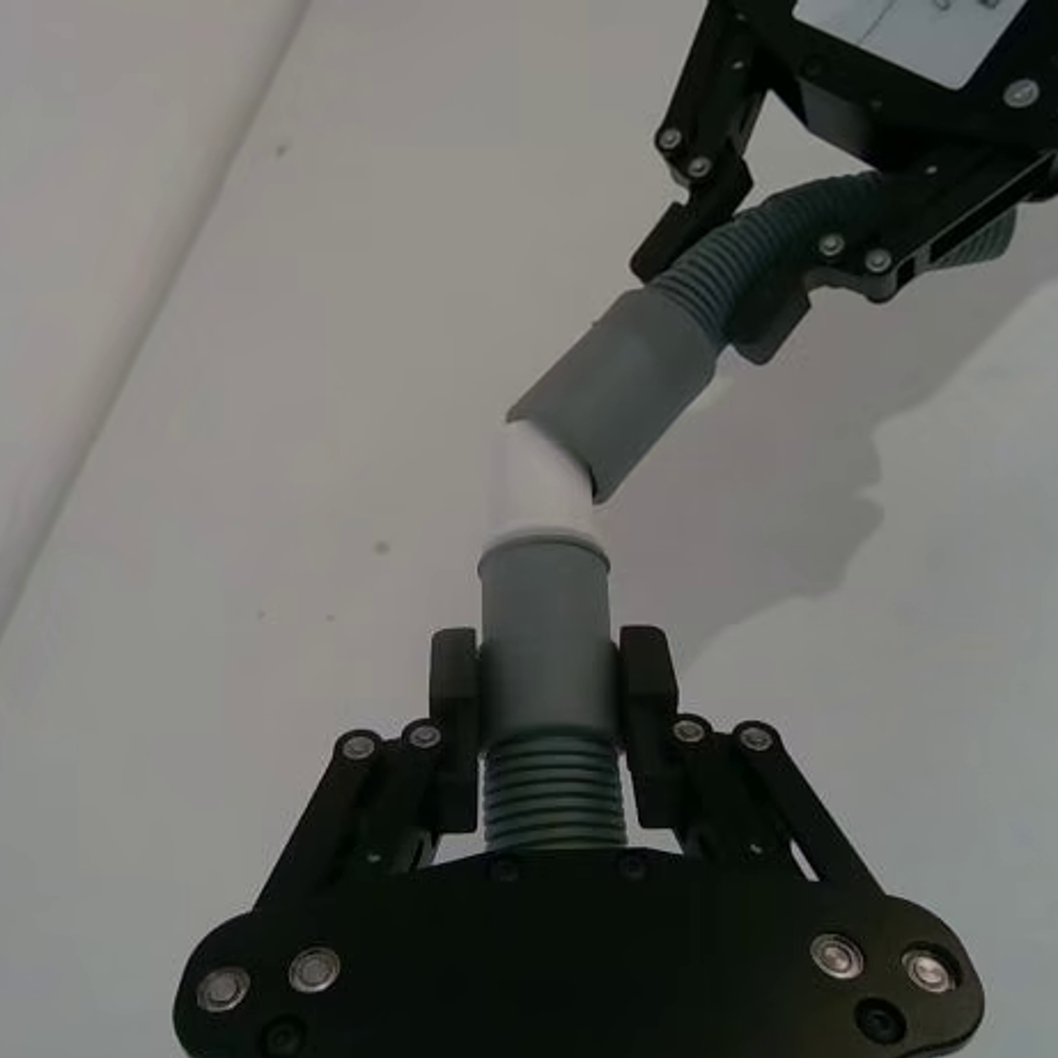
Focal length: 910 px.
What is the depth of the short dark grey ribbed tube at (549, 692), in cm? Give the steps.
Real span ≈ 2.1 cm
Opposite edges: (482, 694), (613, 692)
Span in the image = sqrt((613 - 482)^2 + (694 - 692)^2) = 131 px
Distance = focal length * real span / span in the image = 910 * 2.1 / 131 = 14.6 cm
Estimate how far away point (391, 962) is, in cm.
9.2
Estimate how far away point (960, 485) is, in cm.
26.1
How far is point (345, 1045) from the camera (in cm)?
8.3
